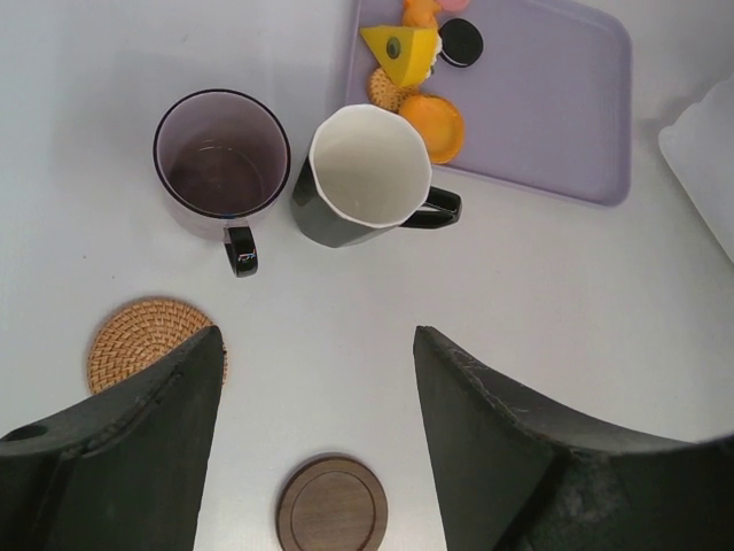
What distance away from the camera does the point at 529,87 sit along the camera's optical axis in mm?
514

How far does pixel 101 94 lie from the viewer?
375mm

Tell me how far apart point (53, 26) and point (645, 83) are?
1.939ft

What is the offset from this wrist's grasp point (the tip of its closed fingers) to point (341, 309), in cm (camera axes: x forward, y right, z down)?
(26.7, -0.8, 1.0)

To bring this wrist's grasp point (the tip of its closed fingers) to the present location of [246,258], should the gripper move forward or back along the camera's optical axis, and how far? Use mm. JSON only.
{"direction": "forward", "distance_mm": 173}

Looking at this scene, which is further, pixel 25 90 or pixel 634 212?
pixel 634 212

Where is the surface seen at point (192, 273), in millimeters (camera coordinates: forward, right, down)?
(379, -139, -1)

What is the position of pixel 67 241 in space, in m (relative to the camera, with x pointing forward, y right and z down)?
(0.352, -0.226, -0.025)

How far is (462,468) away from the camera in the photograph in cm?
10.0

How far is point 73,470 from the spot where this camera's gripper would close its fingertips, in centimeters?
9.4

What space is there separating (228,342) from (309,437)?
100mm

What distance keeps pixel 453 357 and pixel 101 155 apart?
360 millimetres

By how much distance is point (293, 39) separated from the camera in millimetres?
438

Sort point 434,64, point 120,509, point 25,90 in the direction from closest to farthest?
point 120,509 → point 25,90 → point 434,64

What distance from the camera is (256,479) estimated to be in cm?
37.2

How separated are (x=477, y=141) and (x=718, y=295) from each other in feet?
1.039

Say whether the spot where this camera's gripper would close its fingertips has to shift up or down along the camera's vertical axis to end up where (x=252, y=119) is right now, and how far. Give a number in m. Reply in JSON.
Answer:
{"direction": "up", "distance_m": 0.129}

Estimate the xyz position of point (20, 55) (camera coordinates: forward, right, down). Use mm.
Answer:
(359, -271, -172)

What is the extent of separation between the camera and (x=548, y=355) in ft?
1.563

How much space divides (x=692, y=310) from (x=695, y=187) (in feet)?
0.435

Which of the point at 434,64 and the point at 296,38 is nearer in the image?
the point at 296,38

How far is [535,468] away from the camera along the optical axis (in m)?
0.067

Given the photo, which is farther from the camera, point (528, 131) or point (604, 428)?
point (528, 131)

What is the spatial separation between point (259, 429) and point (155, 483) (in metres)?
0.309

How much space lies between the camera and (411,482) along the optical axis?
41.3cm

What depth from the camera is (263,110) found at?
1.082 ft

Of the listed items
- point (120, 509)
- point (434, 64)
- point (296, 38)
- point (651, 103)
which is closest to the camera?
point (120, 509)
